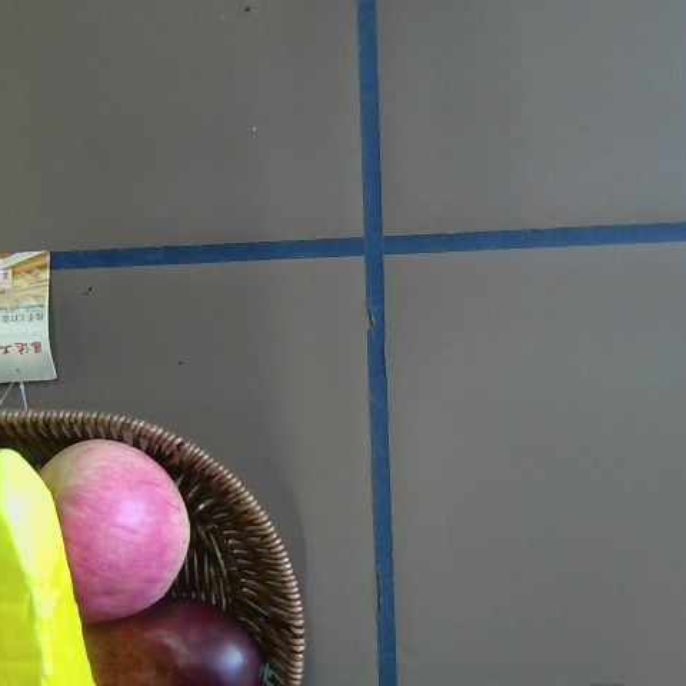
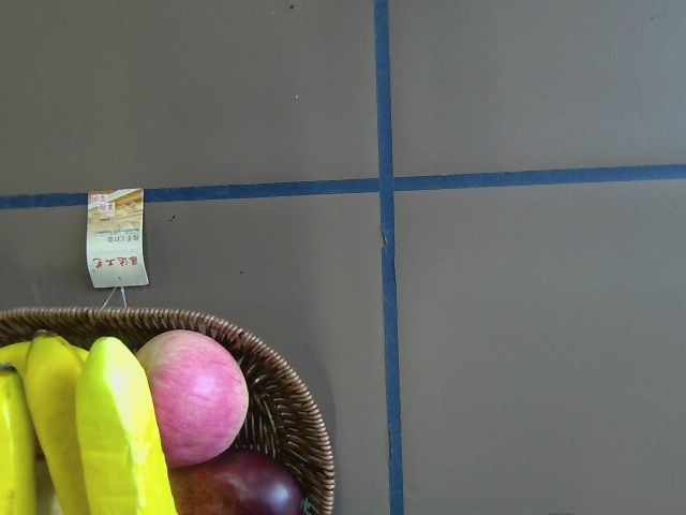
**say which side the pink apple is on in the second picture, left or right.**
left

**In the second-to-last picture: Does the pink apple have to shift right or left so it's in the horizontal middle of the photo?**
right

